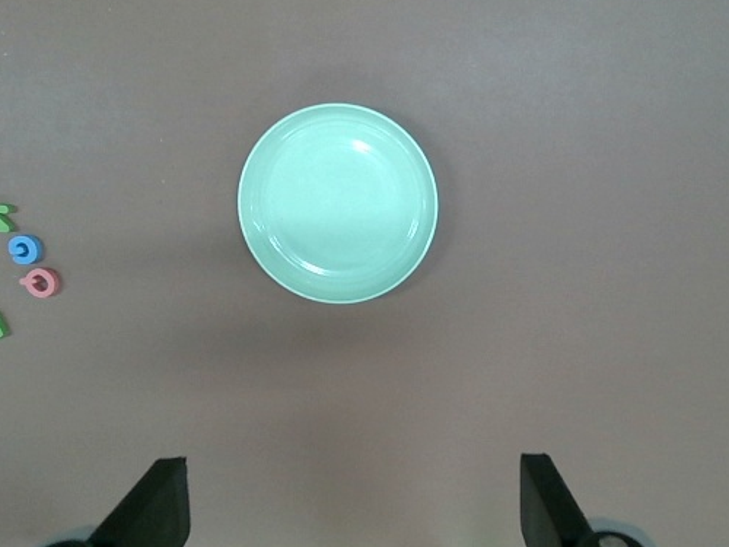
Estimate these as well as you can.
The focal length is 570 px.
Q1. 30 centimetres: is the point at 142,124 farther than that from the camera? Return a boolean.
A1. True

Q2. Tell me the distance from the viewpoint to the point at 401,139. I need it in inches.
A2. 21.4 inches.

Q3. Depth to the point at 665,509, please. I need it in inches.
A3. 24.7 inches.

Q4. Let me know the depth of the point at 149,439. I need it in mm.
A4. 666 millimetres.

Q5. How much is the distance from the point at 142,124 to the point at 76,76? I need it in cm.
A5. 8.0 centimetres.

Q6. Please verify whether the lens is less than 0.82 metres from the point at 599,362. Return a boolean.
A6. True

